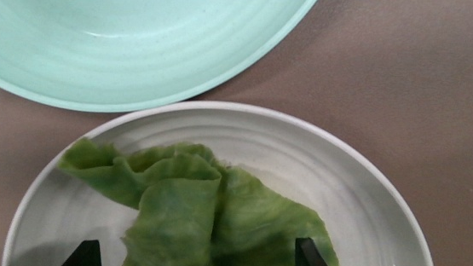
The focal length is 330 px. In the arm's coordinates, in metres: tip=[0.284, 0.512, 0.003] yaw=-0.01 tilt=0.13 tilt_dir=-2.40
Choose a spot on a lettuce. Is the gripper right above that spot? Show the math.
Lettuce: at (202, 232)
Spot straight below the gripper: (199, 243)
Offset right in the picture ~ 0.005 m
Offset up in the picture ~ 0.018 m
Picture right, in the arm's axes = (cos(yaw), sin(yaw)) = (cos(-0.01), sin(-0.01)) = (1.000, -0.010)
Picture up, in the arm's axes = (-sin(yaw), cos(yaw)) = (0.010, 1.000)
Move = offset right * picture right + offset up * picture up = 0.005 * (1.000, -0.010) + 0.018 * (0.010, 1.000) = (0.005, 0.018) m
New position = tip + move = (0.284, 0.512) + (0.005, 0.018) = (0.289, 0.530) m
Distance to move = sqrt(0.005**2 + 0.018**2) = 0.019 m
Lined up (within 0.02 m)? 0.019 < 0.02, so yes
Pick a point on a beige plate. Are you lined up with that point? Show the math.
Beige plate: at (372, 199)
Spot straight below the gripper: (199, 243)
Offset right in the picture ~ 0.077 m
Offset up in the picture ~ 0.031 m
Picture right, in the arm's axes = (cos(yaw), sin(yaw)) = (cos(-0.01), sin(-0.01)) = (1.000, -0.010)
Picture up, in the arm's axes = (-sin(yaw), cos(yaw)) = (0.010, 1.000)
Move = offset right * picture right + offset up * picture up = 0.077 * (1.000, -0.010) + 0.031 * (0.010, 1.000) = (0.077, 0.030) m
New position = tip + move = (0.284, 0.512) + (0.077, 0.030) = (0.361, 0.542) m
Distance to move = sqrt(0.077**2 + 0.030**2) = 0.083 m
Lined up (within 0.02 m)? 0.083 >= 0.02, so no
